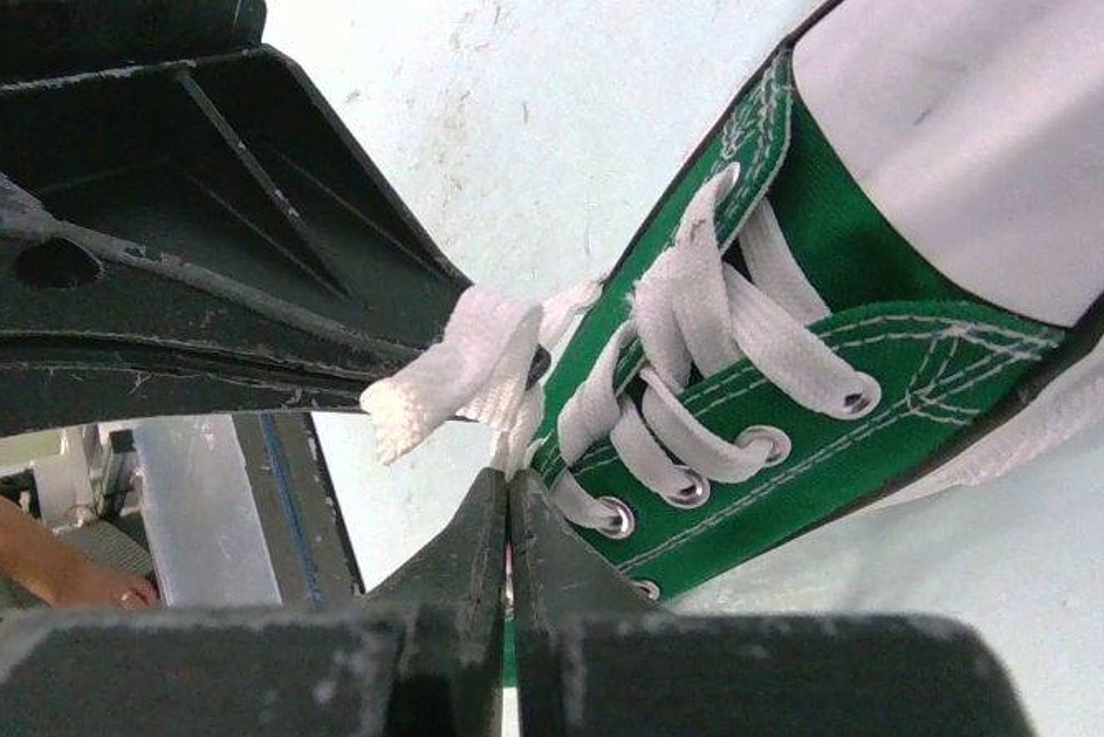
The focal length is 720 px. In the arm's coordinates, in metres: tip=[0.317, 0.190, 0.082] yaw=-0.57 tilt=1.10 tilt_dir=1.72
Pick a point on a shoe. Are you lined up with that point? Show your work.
Shoe: at (853, 338)
Going straight down, the gripper lands at: (729, 436)
Gap right in the image ≈ 0.058 m
Gap up in the image ≈ 0.031 m
Image right, in the arm's axes = (cos(yaw), sin(yaw)) = (cos(-0.57), sin(-0.57)) = (0.842, -0.540)
Image up, in the arm's axes = (-sin(yaw), cos(yaw)) = (0.540, 0.842)
Move = gap right * image right + gap up * image up = 0.058 * (0.842, -0.540) + 0.031 * (0.540, 0.842) = (0.066, -0.005) m
New position = tip + move = (0.317, 0.190) + (0.066, -0.005) = (0.383, 0.185) m
Distance to move = sqrt(0.066^2 + (-0.005)^2) = 0.066 m
Lined up (within 0.02 m)? 0.066 >= 0.02, so no
